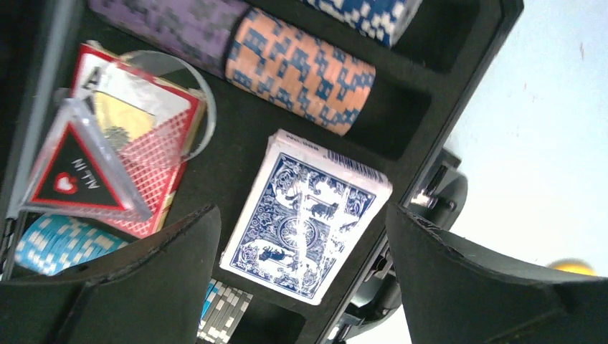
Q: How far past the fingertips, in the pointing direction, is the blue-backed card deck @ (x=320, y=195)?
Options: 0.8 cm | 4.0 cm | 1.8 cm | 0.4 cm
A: 1.8 cm
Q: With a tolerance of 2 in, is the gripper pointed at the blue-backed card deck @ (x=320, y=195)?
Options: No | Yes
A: Yes
